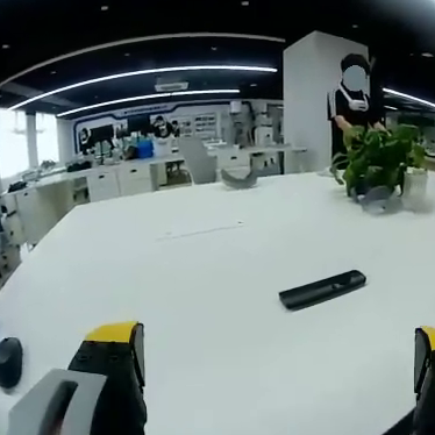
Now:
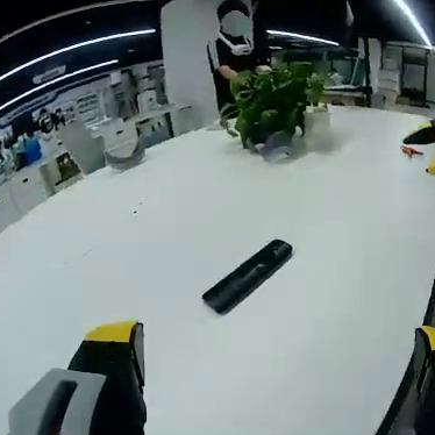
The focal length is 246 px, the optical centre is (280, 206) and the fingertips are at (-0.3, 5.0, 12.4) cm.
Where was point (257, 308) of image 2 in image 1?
[324, 316]
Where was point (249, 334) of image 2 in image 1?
[308, 332]
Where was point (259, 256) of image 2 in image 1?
[337, 278]
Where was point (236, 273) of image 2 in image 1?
[314, 284]
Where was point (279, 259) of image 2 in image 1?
[354, 285]
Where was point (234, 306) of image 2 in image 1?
[306, 307]
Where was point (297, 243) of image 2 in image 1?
[371, 276]
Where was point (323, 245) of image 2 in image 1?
[395, 283]
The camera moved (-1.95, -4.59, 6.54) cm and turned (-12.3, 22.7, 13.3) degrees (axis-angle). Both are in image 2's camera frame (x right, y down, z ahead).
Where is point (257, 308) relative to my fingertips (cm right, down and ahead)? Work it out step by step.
Same point in image 1: (324, 316)
Lens distortion: noticeable, but triangulation still works here
Without the rotation = (324, 316) rotated by (12.3, -22.7, -13.3) degrees = (243, 256)
Parallax in y = 256 − 308 = -52 px
Pixels from centre = 256 − 206 = 50 px
Depth = (focal length × move down − pixels from centre × move ahead) ÷ parallax = (246 × (-4.59) − 50 × 6.54) ÷ (-52) = (-1129.14 − 327) ÷ (-52) = -1456.14 ÷ (-52) = 28.0 cm
Right of the camera ≈ -2.8 cm
Down from the camera ≈ 12.5 cm
From the fingertips = (right, down, depth) − fingertips = (-2.8, 12.5, 28.0) − (-0.3, 5.0, 12.4) = (-2.5, 7.5, 15.6) cm
Between the fingers? no
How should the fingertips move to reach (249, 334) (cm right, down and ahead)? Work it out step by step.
Same point in image 1: (308, 332)
Lens distortion: noticeable, but triangulation still works here
Without the rotation = (308, 332) rotated by (12.3, -22.7, -13.3) degrees = (232, 274)
Parallax in y = 274 − 334 = -60 px
Pixels from centre = 274 − 206 = 68 px
Depth = (focal length × move down − pixels from centre × move ahead) ÷ parallax = (246 × (-4.59) − 68 × 6.54) ÷ (-60) = (-1129.14 − 444.72) ÷ (-60) = -1573.86 ÷ (-60) = 26.2 cm
Right of the camera ≈ -3.7 cm
Down from the camera ≈ 15.2 cm
From the fingertips = (right, down, depth) − fingertips = (-3.7, 15.2, 26.2) − (-0.3, 5.0, 12.4) = (-3.4, 10.2, 13.8) cm
Between the fingers? no
